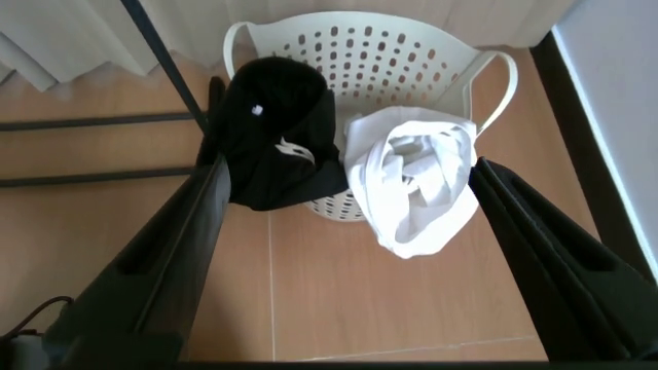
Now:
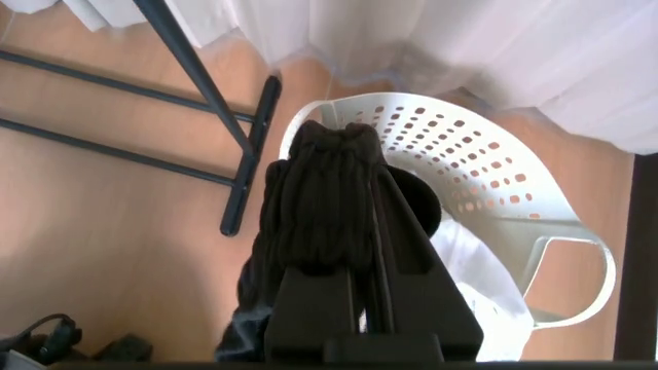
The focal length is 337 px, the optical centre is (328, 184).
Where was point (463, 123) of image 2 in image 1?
[371, 29]
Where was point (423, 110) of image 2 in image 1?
[336, 29]
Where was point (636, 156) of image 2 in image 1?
[530, 49]
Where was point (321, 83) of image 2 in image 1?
hidden
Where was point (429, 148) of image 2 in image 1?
[360, 77]
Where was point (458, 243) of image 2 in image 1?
[402, 113]
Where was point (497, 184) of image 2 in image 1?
[420, 75]
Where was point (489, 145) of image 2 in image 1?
[398, 40]
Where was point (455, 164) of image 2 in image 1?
[386, 82]
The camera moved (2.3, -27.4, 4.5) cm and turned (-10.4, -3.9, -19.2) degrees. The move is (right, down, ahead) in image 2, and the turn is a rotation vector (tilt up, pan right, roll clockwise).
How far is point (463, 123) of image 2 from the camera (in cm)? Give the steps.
In image 1: (371, 29)
Lens distortion: small
With the camera's turn undone = (371, 29) rotated by (10.4, 3.9, 19.2) degrees = (466, -24)
Disparity in y = -24 - 123 = -147 px
Pixels from centre = -24 - 184 = -208 px
Depth = (focal length * move down - pixels from centre * move ahead) / disparity = (337 * (-27.4) - (-208) * 4.5) / (-147) = (-9233.8 - (-936)) / (-147) = -8297.8 / (-147) = 56.4 cm
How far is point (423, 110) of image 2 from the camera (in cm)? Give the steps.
In image 1: (336, 29)
Lens distortion: small
With the camera's turn undone = (336, 29) rotated by (10.4, 3.9, 19.2) degrees = (428, -36)
Disparity in y = -36 - 110 = -146 px
Pixels from centre = -36 - 184 = -220 px
Depth = (focal length * move down - pixels from centre * move ahead) / disparity = (337 * (-27.4) - (-220) * 4.5) / (-146) = (-9233.8 - (-990)) / (-146) = -8243.8 / (-146) = 56.5 cm
